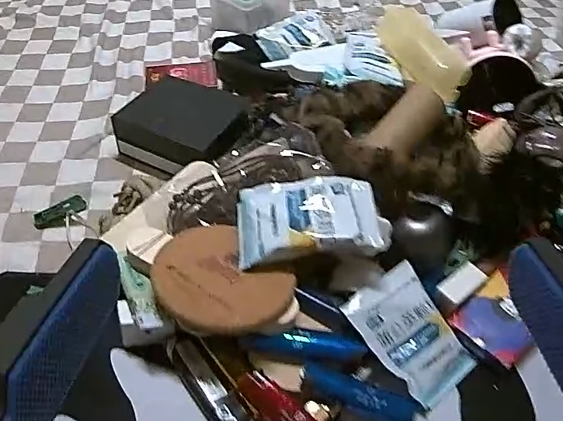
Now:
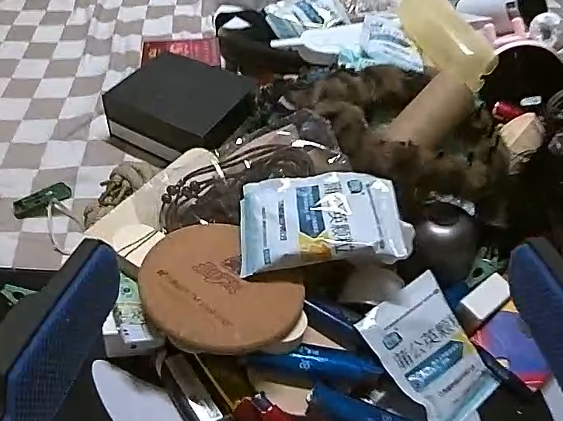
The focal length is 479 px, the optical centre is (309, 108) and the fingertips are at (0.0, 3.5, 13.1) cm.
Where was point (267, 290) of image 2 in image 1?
[263, 280]
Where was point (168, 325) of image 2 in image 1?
[177, 311]
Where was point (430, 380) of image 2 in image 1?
[410, 357]
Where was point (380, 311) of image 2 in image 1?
[363, 296]
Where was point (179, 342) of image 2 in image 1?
[188, 325]
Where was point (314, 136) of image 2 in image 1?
[301, 146]
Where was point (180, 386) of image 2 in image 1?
[189, 368]
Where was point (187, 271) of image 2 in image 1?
[193, 266]
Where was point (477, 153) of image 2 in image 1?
[447, 155]
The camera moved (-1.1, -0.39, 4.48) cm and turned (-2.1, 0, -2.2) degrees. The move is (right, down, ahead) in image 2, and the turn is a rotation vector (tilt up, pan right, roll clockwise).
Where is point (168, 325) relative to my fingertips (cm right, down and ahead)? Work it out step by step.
Match in image 1: (177, 311)
Lens distortion: too large to triangulate
Depth ≈ 22.6 cm
Right of the camera ≈ -7.4 cm
Down from the camera ≈ 11.4 cm
Offset = (right, down, depth) − fingertips = (-7.4, 11.4, 22.6) − (0.0, 3.5, 13.1) = (-7.4, 7.9, 9.5) cm
Is that point where the fingertips would close? no
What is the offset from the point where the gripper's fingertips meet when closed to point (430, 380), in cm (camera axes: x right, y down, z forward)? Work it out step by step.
Match in image 1: (410, 357)
Lens distortion: too large to triangulate
Depth ≈ 24.8 cm
Right of the camera ≈ 7.3 cm
Down from the camera ≈ 16.4 cm
Offset = (right, down, depth) − fingertips = (7.3, 16.4, 24.8) − (0.0, 3.5, 13.1) = (7.3, 12.9, 11.7) cm
Is that point where the fingertips would close? no
